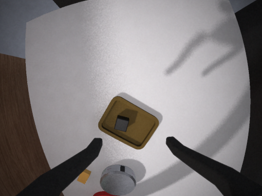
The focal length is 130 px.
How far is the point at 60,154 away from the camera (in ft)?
0.929

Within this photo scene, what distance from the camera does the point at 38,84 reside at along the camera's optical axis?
0.860 feet

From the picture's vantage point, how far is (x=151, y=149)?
0.291 meters

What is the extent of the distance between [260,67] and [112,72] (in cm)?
52.8

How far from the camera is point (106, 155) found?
0.287 m

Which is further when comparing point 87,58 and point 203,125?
point 203,125

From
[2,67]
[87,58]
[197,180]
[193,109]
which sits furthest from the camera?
[2,67]

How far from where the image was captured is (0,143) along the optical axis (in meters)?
0.310

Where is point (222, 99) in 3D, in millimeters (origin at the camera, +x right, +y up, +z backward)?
(234, -6, -286)

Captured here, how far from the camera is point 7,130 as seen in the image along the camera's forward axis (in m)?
0.367

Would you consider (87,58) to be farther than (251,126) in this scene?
No

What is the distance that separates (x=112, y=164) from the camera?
11.45 inches

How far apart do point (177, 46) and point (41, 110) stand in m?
0.350

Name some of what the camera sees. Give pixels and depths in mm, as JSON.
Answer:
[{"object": "block", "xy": [121, 123], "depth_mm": 252}, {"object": "tray", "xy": [136, 126], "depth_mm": 279}, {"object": "can", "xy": [117, 180], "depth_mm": 259}]

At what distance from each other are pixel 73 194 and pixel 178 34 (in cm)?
52.1

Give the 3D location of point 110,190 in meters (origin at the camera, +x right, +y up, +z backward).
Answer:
(-0.046, -0.225, -0.263)

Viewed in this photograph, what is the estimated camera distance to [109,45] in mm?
261

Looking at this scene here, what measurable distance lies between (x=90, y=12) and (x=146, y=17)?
0.421 feet
